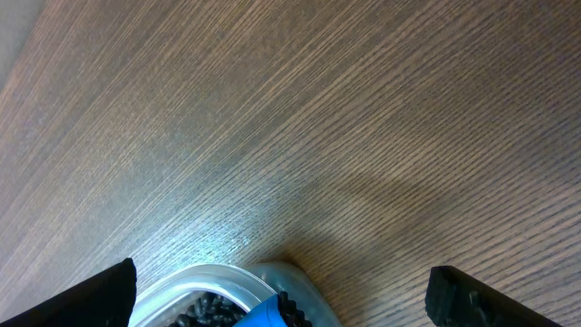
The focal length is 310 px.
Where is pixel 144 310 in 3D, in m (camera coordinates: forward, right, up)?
(0.143, -0.069, -0.069)

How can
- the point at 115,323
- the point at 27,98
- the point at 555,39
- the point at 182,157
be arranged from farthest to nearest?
the point at 27,98 → the point at 182,157 → the point at 555,39 → the point at 115,323

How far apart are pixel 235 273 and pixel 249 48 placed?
13.9cm

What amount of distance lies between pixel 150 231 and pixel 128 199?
0.03 metres

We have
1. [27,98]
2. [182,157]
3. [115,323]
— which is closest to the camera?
[115,323]

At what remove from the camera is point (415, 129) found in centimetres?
16.2

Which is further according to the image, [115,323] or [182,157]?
[182,157]

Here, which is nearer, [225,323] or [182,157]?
[225,323]

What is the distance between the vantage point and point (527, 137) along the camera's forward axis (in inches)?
5.63

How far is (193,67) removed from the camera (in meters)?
0.22

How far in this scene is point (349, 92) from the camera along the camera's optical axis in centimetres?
17.5

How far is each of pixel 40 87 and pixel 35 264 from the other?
17.9 cm

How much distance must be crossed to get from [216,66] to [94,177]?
6.12 inches

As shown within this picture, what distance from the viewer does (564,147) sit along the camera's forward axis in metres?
0.14

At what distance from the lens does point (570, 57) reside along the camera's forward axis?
5.34 inches

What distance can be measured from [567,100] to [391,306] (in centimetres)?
13.0

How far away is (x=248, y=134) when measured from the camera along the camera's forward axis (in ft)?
0.66

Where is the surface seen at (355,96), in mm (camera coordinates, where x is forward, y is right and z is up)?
(174, 36, 38)

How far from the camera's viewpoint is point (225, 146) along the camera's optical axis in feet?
0.69

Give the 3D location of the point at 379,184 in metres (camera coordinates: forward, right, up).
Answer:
(0.170, 0.049, -0.011)

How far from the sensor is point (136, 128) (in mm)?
244

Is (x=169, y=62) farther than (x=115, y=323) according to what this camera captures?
Yes

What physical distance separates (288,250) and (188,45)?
15.7 centimetres
